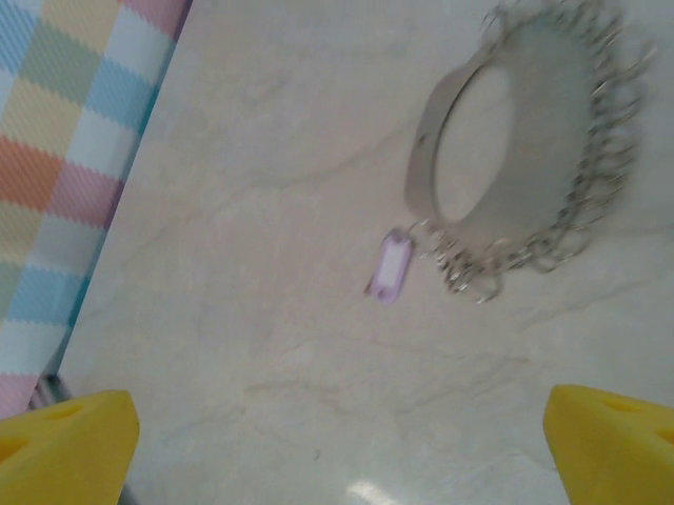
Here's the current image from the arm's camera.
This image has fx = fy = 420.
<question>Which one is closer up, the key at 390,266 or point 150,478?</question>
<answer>key at 390,266</answer>
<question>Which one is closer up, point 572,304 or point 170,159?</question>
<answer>point 572,304</answer>
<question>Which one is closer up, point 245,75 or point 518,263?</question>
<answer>point 518,263</answer>
